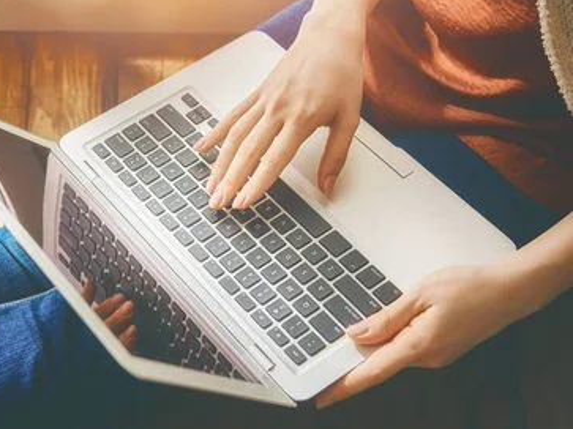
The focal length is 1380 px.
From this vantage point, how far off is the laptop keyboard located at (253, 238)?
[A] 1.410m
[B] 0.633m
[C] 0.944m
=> [C] 0.944m
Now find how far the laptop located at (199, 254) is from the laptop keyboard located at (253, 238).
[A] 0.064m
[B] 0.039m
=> [B] 0.039m
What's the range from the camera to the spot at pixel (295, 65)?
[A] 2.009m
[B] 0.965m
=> [B] 0.965m
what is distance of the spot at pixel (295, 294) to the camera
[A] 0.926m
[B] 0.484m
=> [A] 0.926m
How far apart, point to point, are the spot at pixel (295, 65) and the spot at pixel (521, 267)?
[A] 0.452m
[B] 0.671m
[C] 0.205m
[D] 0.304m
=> [C] 0.205m
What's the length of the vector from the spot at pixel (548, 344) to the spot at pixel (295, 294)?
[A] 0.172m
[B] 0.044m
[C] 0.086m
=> [A] 0.172m
